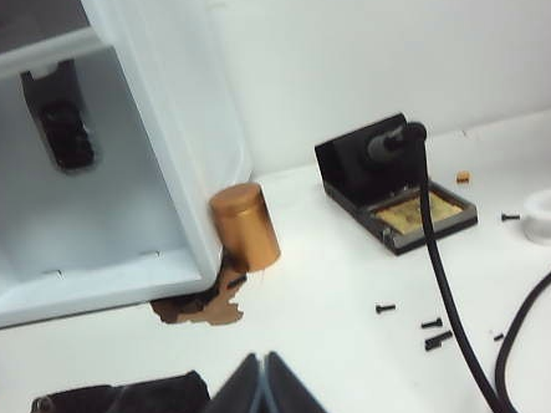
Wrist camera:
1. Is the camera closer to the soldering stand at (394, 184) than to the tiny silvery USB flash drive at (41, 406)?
No.
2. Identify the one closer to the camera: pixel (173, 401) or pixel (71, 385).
It looks like pixel (173, 401) is nearer.
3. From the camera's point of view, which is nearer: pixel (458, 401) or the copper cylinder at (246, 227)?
Pixel (458, 401) is in front.
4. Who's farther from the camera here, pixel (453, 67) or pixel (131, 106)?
Pixel (453, 67) is the farther one.
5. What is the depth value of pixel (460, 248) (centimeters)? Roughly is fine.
The camera is 43 centimetres from pixel (460, 248).
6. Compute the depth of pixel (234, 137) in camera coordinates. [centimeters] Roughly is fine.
Roughly 59 centimetres.
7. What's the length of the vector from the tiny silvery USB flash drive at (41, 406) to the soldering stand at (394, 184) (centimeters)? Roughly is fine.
~33 centimetres
